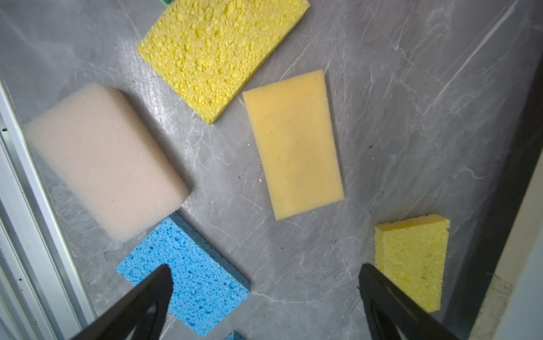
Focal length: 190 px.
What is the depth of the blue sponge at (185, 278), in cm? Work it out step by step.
Physical span: about 12.0 cm
Endpoints: (143, 239), (225, 316)
Apparent span = sqrt((225 - 143)^2 + (316 - 239)^2) = 112 px
Distance = focal length * physical span / apparent span = 190 * 12.0 / 112 = 20.4 cm
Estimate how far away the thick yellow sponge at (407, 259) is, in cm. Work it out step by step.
Physical span: about 8.3 cm
Endpoints: (375, 256), (444, 264)
Apparent span = sqrt((444 - 375)^2 + (264 - 256)^2) = 69 px
Distance = focal length * physical span / apparent span = 190 * 8.3 / 69 = 22.9 cm
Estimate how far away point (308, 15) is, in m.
0.170
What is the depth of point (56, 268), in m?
0.199
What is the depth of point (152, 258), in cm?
19.1
